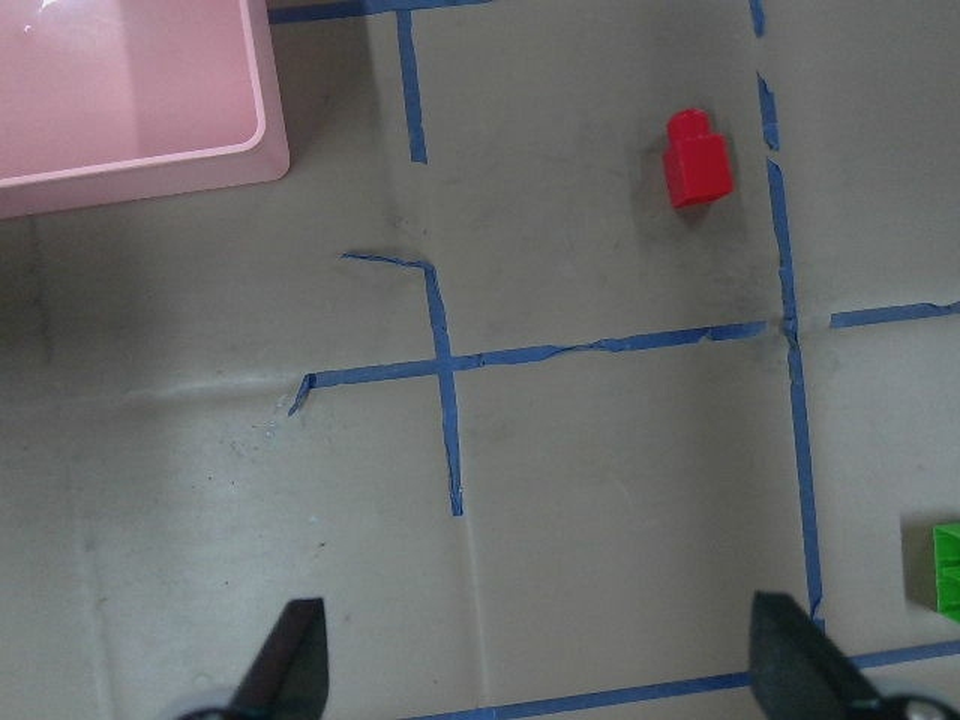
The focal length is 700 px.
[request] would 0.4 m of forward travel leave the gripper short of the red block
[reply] No.
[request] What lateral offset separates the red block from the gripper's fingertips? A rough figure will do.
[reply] 0.12 m to the right.
